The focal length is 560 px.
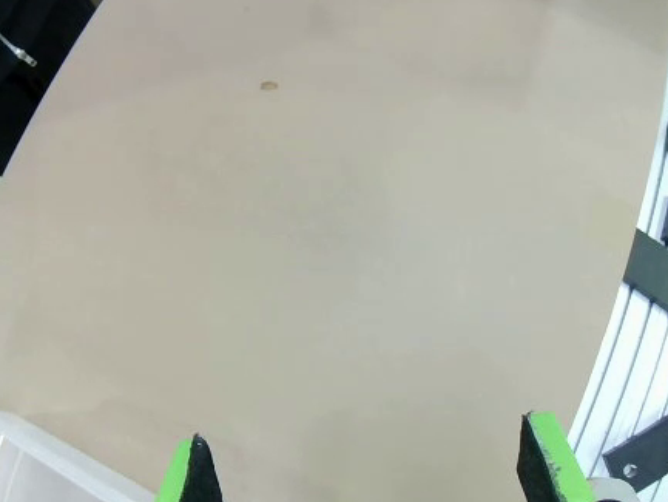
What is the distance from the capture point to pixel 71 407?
457 millimetres

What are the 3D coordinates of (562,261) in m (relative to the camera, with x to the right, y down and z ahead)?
(0.193, 0.008, 0.446)

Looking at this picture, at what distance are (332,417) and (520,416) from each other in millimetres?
153

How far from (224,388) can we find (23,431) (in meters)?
0.176

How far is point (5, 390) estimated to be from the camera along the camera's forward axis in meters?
0.466

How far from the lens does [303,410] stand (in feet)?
1.439

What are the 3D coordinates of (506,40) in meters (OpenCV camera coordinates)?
(0.165, -0.203, 0.496)

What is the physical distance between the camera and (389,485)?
418mm

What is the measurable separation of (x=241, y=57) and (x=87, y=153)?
0.587ft

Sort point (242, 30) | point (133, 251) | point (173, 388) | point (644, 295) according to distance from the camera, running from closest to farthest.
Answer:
point (173, 388) → point (133, 251) → point (242, 30) → point (644, 295)

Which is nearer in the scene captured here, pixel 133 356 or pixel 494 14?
pixel 133 356

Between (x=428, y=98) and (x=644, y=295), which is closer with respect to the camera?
(x=428, y=98)

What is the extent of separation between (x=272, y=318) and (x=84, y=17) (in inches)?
20.96

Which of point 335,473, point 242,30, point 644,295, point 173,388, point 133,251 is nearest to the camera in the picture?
point 335,473

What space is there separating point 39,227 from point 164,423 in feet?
0.761

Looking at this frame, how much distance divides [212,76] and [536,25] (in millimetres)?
321

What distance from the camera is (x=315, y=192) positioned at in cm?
47.9

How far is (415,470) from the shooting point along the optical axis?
1.376ft

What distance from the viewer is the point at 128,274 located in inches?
18.89

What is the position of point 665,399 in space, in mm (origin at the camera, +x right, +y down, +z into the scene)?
(377, 163, 541)

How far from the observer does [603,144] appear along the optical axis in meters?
0.465

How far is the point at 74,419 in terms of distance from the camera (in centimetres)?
45.4

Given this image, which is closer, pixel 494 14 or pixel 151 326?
pixel 151 326
